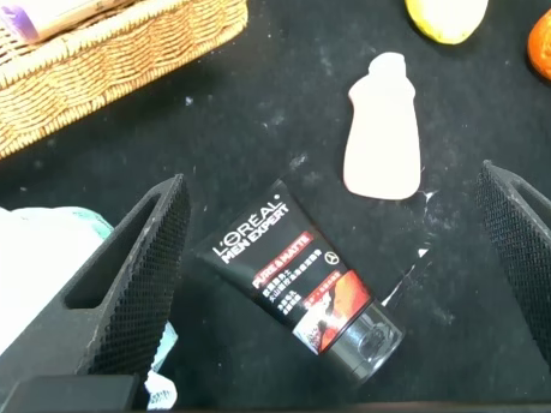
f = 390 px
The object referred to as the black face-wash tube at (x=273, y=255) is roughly 12.3 cm long.
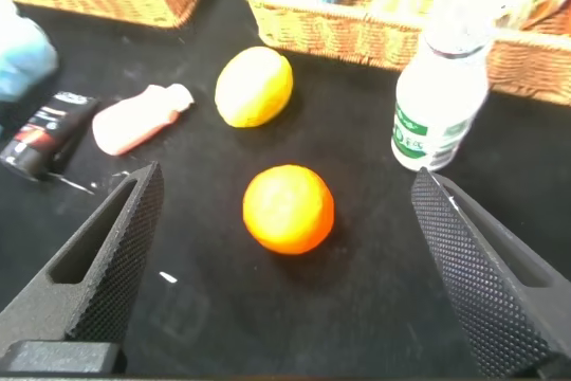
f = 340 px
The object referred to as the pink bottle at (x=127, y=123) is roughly 12.1 cm long.
